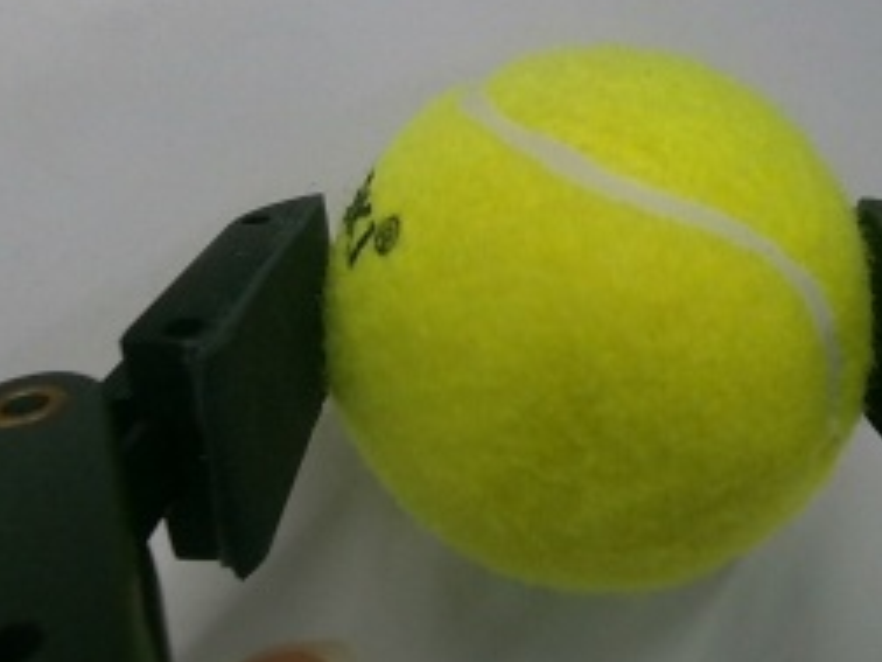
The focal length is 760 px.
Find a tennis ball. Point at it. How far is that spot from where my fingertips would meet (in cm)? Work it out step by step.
Where the fingertips would meet: at (572, 282), depth: about 10.8 cm
Tennis ball: at (596, 274), depth: about 7.2 cm
Ahead = object depth - fingertip depth = 7.2 - 10.8 = -3.6 cm
Right of the fingertips: about 0.1 cm
Down from the fingertips: about 0.1 cm
Distance = sqrt(ahead^2 + right^2 + down^2) = sqrt((-3.6)^2 + 0.1^2 + 0.1^2) = 3.6 cm
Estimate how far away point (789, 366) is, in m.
0.08
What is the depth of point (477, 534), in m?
0.08
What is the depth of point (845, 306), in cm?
8.2
